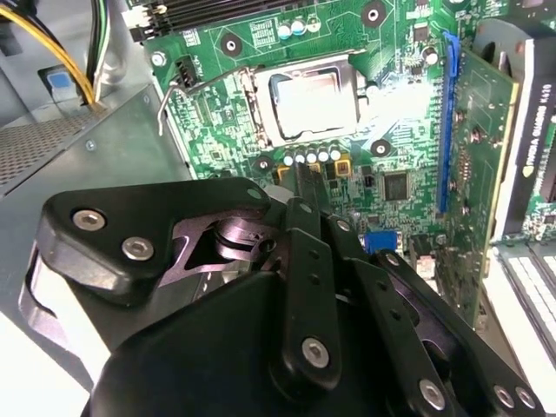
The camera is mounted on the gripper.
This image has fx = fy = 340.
1. Depth of pixel column 49, row 290 from the viewer?
2.9 inches
2. Depth of pixel column 397, row 140 from the viewer?
8.2 inches
3. Depth of pixel column 222, row 318 from the viewer?
2.8 inches
4. Depth of pixel column 180, row 201 from the viewer?
3.7 inches
